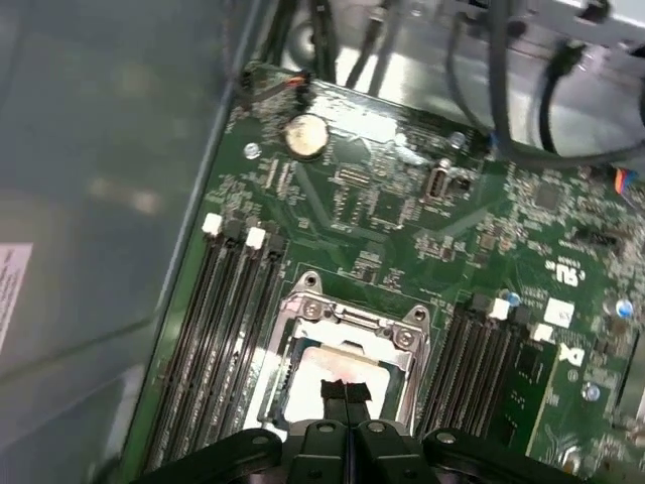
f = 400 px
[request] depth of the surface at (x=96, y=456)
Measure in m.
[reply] 0.183 metres.
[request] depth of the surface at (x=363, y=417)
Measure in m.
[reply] 0.126 metres.
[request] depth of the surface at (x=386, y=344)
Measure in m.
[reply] 0.191 metres.
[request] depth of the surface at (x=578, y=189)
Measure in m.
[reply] 0.198 metres.
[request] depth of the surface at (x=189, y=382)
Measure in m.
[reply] 0.195 metres.
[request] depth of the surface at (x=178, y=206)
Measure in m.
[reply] 0.179 metres.
